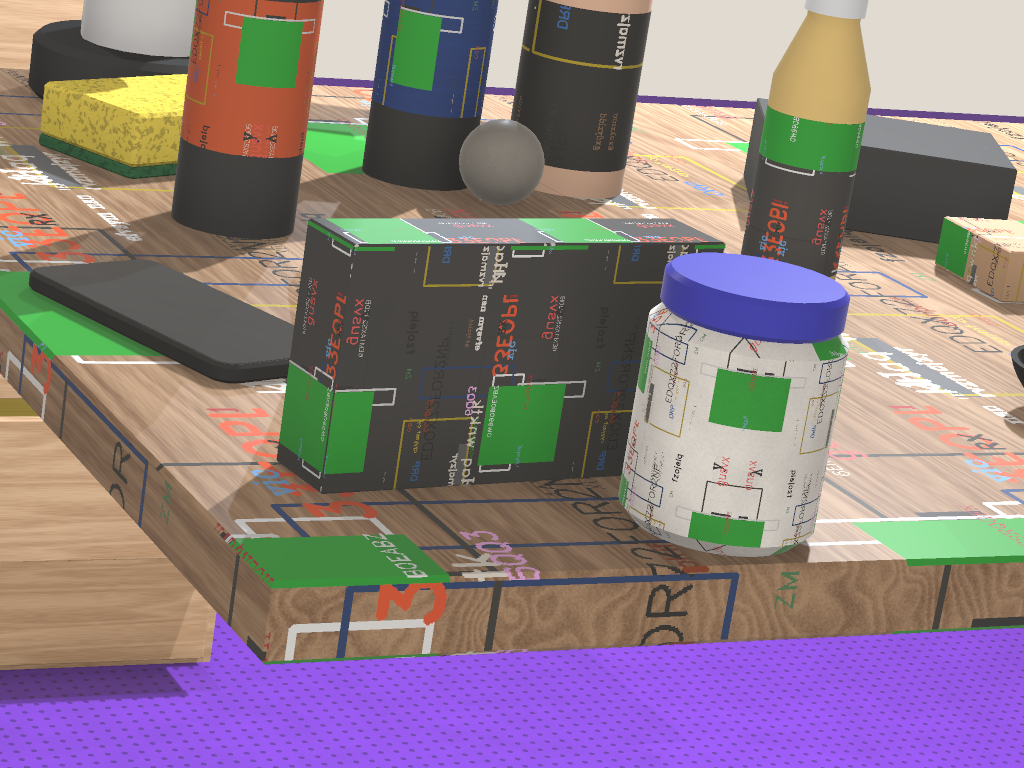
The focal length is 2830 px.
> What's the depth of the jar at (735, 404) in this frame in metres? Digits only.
1.00
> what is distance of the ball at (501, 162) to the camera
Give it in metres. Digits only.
1.47
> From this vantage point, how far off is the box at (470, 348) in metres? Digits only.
1.03
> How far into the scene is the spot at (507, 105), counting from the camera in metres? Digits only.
1.77
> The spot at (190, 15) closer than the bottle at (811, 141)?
no
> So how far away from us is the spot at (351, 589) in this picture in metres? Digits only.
0.94
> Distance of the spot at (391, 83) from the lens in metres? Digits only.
1.50
